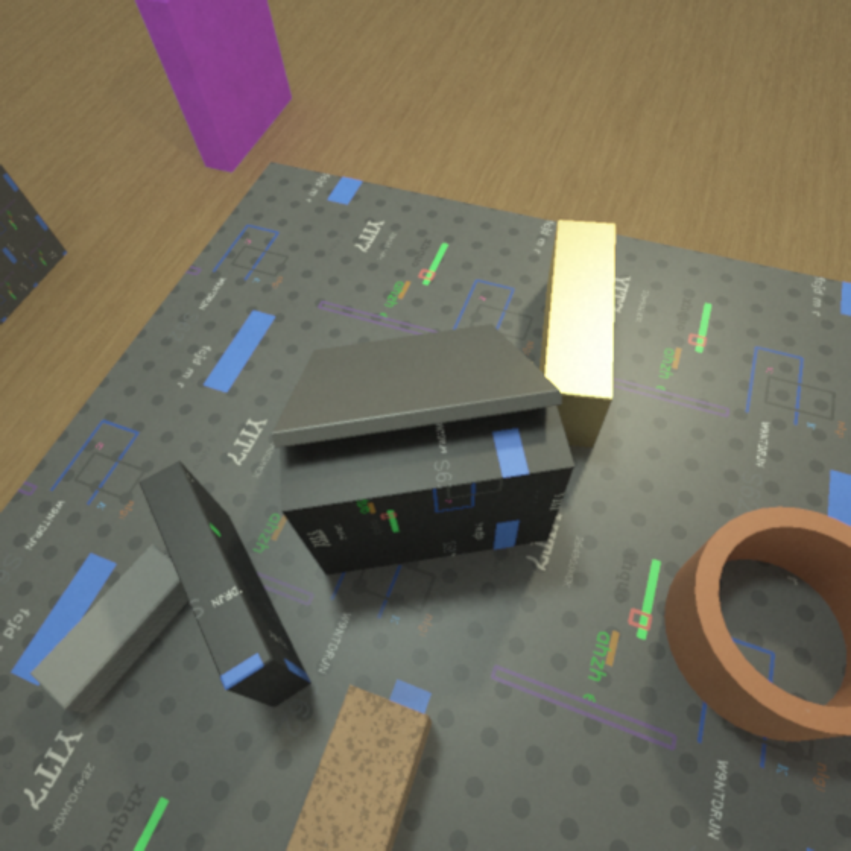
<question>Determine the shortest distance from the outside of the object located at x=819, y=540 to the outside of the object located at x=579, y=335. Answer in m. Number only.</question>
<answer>0.079</answer>
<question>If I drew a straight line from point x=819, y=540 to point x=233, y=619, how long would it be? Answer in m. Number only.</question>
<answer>0.266</answer>
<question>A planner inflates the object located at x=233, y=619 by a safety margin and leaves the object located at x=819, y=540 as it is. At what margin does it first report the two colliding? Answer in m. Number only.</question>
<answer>0.179</answer>
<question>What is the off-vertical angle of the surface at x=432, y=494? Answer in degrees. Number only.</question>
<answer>2</answer>
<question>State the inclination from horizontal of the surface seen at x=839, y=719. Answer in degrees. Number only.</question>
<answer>0</answer>
